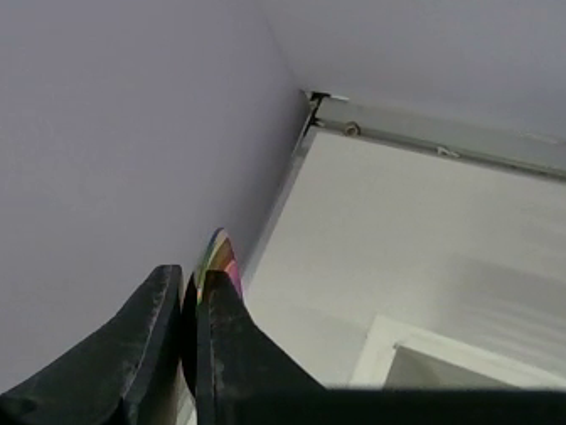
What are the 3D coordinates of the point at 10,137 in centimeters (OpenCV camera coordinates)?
(-13.9, -3.8, 32.5)

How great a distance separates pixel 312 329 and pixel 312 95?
0.208 metres

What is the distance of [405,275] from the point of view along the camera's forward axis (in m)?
0.468

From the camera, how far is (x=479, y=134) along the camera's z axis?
1.655ft

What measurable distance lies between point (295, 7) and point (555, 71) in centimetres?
17.4

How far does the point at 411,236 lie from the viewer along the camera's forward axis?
0.479 m

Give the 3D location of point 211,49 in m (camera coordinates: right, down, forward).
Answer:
(-0.050, -0.112, 0.452)

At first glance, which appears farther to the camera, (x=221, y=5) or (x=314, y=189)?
(x=314, y=189)

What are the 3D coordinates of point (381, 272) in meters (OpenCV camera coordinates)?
(0.069, 0.042, 0.474)

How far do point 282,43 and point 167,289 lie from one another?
419 millimetres

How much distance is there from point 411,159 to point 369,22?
0.111 m

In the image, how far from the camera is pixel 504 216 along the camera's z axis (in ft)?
1.521

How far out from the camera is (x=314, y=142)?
54.0 centimetres

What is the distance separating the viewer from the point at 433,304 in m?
0.453

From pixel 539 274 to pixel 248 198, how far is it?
0.225m

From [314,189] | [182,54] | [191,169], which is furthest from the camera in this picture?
[314,189]

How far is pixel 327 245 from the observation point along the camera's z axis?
0.497 metres

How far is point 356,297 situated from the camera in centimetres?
47.2

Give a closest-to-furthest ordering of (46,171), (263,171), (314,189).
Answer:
(46,171)
(314,189)
(263,171)

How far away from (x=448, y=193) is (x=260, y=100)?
0.160m

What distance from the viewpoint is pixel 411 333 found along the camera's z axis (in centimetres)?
31.7

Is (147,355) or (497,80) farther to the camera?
(497,80)

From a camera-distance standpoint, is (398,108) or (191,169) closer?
(191,169)
